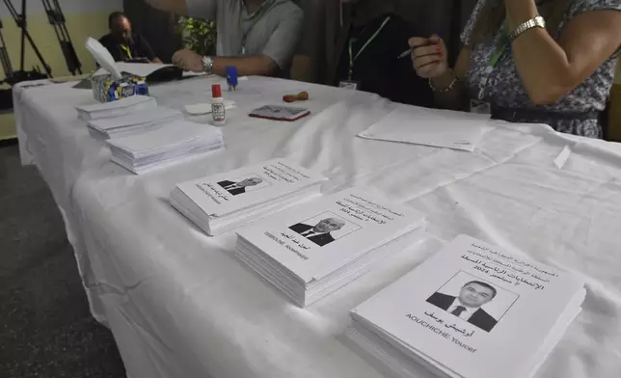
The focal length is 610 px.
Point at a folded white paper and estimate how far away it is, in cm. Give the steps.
Location: (430, 127)
Opposite edges: (358, 134), (489, 128)
Span in pixels = √((489 − 358)² + (134 − 128)²) = 131 px
Actual span ≈ 23.7 cm
Depth = focal length × actual span ÷ span in pixels = 610 × 23.7 ÷ 131 = 110.4 cm
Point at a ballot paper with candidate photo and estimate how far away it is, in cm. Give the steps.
Location: (331, 232)
Opposite edges: (240, 238), (421, 213)
Span in pixels = √((421 − 240)² + (238 − 213)²) = 183 px
Actual span ≈ 21.9 cm
Depth = focal length × actual span ÷ span in pixels = 610 × 21.9 ÷ 183 = 73.0 cm
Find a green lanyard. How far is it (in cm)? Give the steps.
Location: (492, 66)
Opposite edges: (478, 98), (503, 34)
Span in pixels = √((503 − 478)² + (98 − 34)²) = 69 px
Actual span ≈ 14.0 cm
Depth = focal length × actual span ÷ span in pixels = 610 × 14.0 ÷ 69 = 123.8 cm
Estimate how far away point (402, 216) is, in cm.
76.2
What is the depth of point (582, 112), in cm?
117.7
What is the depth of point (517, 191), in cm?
86.0
